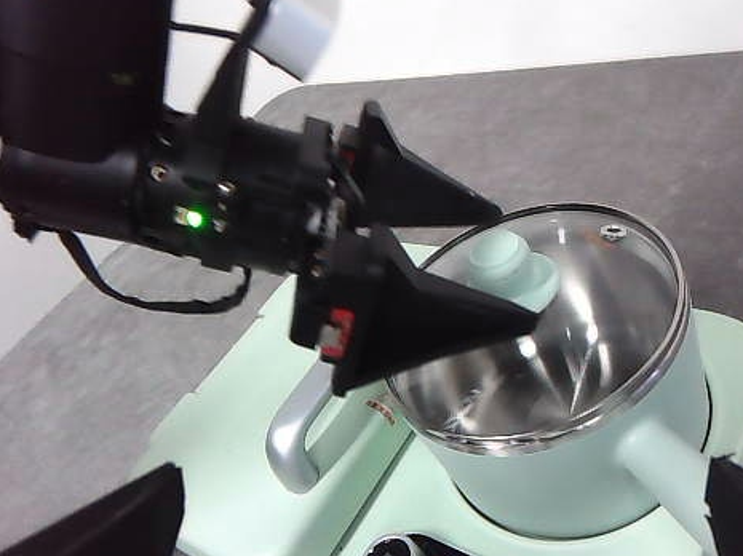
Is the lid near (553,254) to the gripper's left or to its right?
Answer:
The lid near (553,254)? right.
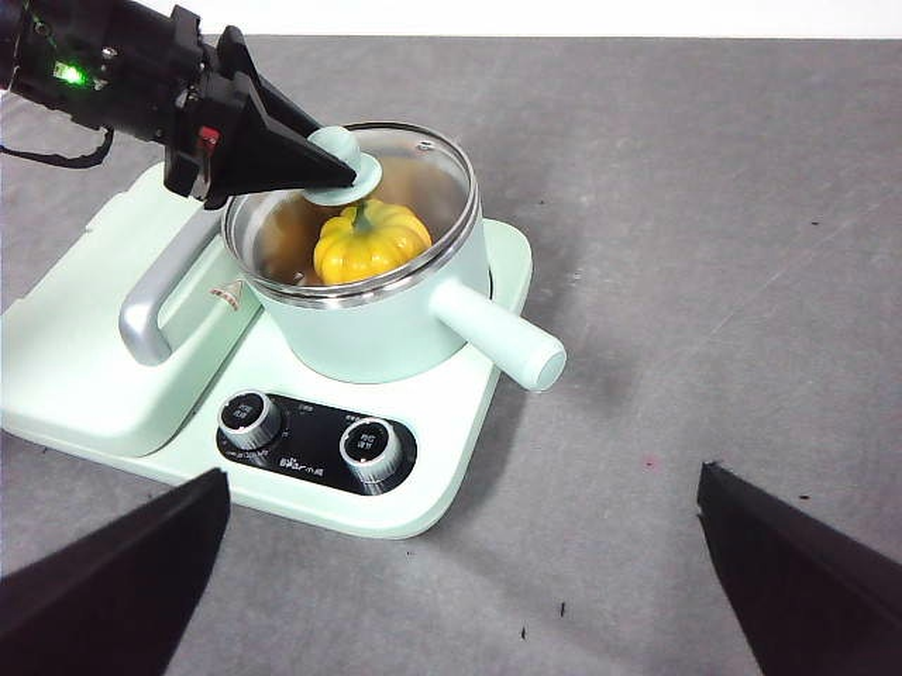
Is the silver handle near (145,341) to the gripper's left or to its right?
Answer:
The silver handle near (145,341)? left.
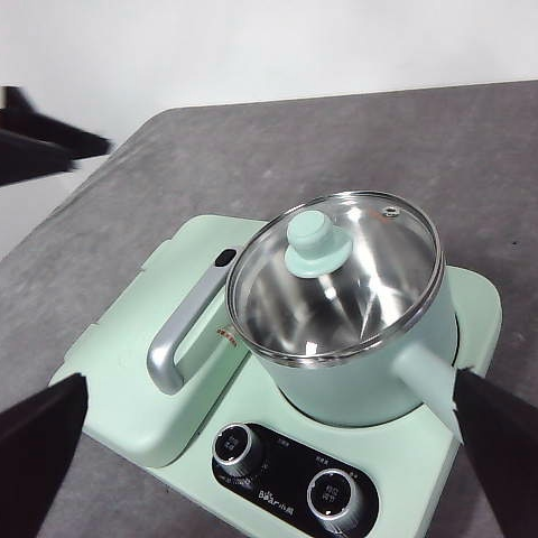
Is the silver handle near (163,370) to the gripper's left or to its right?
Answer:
The silver handle near (163,370)? left.
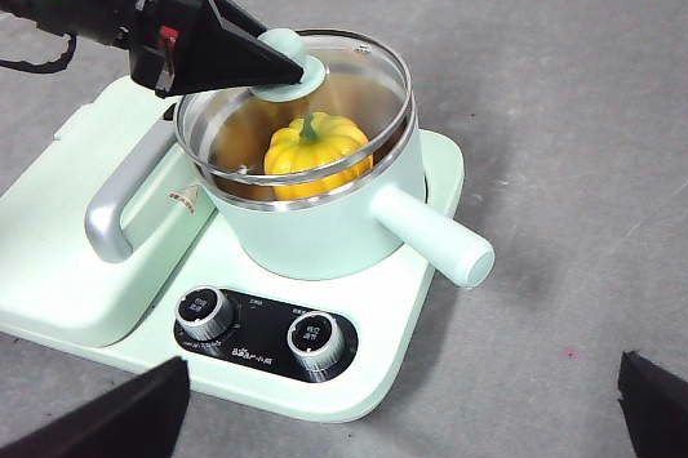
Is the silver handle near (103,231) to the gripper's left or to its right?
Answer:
The silver handle near (103,231)? left.
